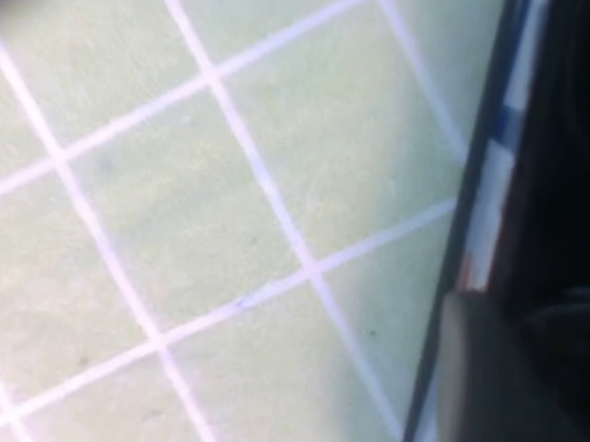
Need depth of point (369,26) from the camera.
It's 17.8 cm away.
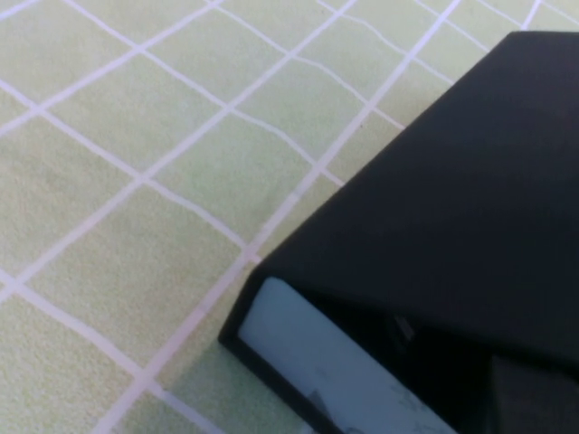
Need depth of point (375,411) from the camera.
It's 11.8 cm away.
